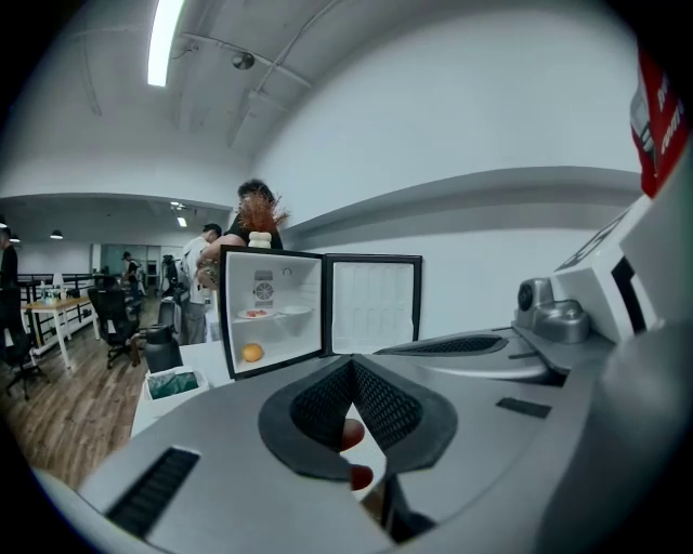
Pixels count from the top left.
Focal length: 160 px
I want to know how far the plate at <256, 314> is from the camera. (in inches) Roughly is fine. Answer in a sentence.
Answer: The estimated depth of the plate at <256, 314> from the camera is 24 in.
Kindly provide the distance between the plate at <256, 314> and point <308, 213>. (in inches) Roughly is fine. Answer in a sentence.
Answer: In the real scene, the plate at <256, 314> and point <308, 213> are separated by 27 in, point to point.
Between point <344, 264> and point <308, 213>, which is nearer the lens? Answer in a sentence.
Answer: In the comparison between point <308, 213> and point <344, 264>, the closer to the camera is point <344, 264>.
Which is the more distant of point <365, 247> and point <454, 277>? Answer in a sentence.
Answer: Of point <365, 247> and point <454, 277>, the one farther from the camera is point <365, 247>.
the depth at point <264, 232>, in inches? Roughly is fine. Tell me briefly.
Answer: Point <264, 232> sits 26 in from the camera.
